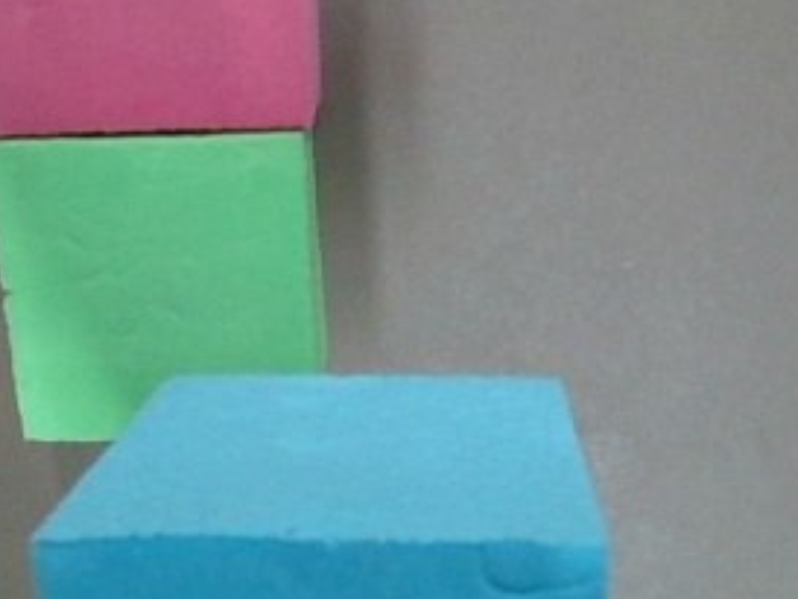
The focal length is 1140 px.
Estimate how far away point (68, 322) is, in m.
0.214
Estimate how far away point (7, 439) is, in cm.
28.1
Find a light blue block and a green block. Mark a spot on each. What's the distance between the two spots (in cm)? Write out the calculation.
Light blue block: at (323, 588), depth: about 11.6 cm
Green block: at (159, 252), depth: about 21.1 cm
Offset in the image plane: about 5.2 cm
Depth offset = 21.1 - 11.6 = 9.5 cm
Distance = sqrt(offset in the image plane^2 + depth offset^2) = sqrt(5.2^2 + 9.5^2) = 10.8 cm
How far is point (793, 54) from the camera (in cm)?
26.9
